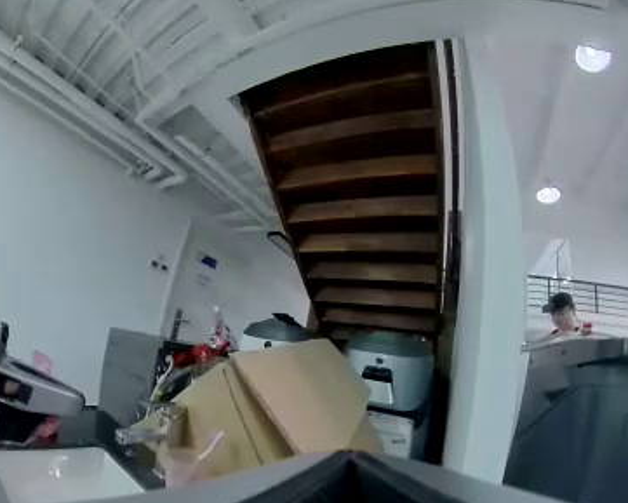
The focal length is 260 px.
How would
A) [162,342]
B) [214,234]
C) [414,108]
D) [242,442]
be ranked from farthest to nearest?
[214,234], [414,108], [162,342], [242,442]

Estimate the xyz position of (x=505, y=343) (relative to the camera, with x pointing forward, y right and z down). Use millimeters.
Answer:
(449, 411, 180)

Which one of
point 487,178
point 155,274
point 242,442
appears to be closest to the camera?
point 242,442

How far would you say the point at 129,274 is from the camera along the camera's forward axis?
2256 mm

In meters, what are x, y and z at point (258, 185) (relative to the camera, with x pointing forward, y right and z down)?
(2.710, -0.552, -0.663)

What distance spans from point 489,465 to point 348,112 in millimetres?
1836

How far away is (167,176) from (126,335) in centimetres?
181.8

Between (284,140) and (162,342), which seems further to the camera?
(284,140)

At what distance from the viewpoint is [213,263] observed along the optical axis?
10.120 feet

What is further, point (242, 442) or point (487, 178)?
point (487, 178)

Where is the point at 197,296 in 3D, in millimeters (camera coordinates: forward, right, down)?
(2860, -1307, 455)

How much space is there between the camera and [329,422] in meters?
0.45

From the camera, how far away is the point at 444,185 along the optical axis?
4.944 ft

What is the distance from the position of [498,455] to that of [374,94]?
174.1 cm

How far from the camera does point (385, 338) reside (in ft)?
4.40

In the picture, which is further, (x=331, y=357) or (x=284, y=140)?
(x=284, y=140)

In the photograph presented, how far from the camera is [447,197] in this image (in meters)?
2.02

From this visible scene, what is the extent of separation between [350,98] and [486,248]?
133.9 cm

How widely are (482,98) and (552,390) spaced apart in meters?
0.94

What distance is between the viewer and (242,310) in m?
3.41

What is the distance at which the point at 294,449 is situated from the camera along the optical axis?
1.112 ft

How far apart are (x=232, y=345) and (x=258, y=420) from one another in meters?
0.69

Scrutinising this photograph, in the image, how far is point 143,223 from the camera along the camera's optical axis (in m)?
2.43
